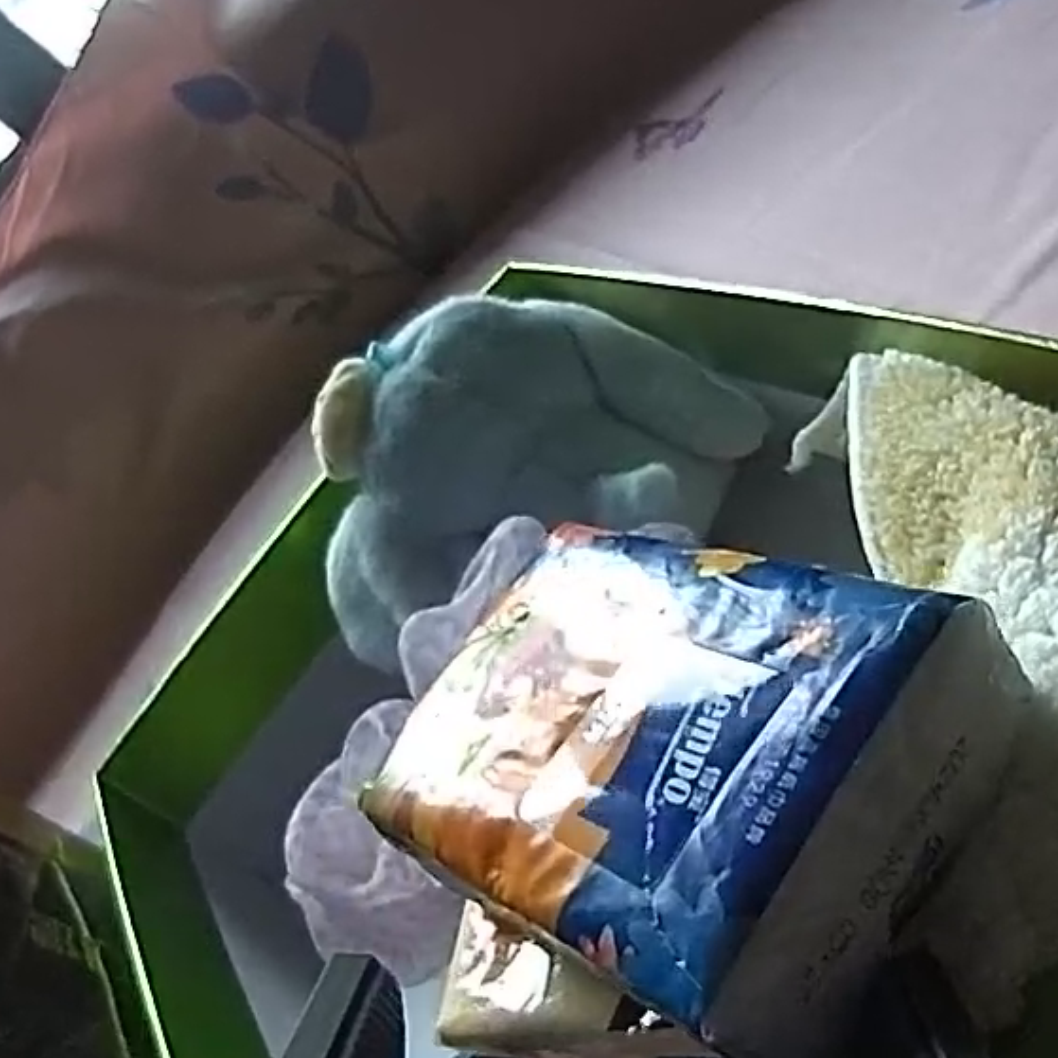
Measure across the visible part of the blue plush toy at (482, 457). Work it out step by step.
Actual size ≈ 9.5 cm
Endpoints: (339, 523), (694, 361)
Apparent size = sqrt((694 - 339)^2 + (523 - 361)^2) = 390 px
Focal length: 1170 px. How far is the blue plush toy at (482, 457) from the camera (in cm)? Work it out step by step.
Distance = focal length * actual size / apparent size = 1170 * 9.5 / 390 = 28.5 cm
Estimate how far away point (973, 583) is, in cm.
14.2
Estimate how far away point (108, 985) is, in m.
0.232
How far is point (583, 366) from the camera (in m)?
0.271
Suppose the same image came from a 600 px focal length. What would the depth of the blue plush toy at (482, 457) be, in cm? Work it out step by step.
Distance = focal length * actual size / apparent size = 600 * 9.5 / 390 = 14.6 cm
